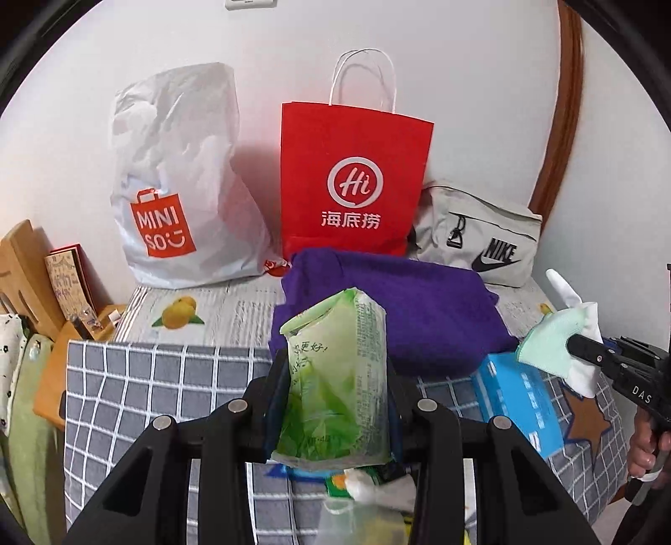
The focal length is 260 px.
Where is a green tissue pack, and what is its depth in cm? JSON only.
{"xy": [336, 424], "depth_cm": 8.6}
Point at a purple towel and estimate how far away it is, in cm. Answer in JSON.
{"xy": [443, 320], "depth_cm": 38.0}
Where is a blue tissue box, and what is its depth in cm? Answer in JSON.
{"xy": [508, 387], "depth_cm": 23.7}
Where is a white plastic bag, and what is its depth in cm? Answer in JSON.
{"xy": [192, 226], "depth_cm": 28.4}
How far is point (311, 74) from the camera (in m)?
0.333
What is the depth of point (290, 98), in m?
0.359
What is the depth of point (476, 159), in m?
0.482
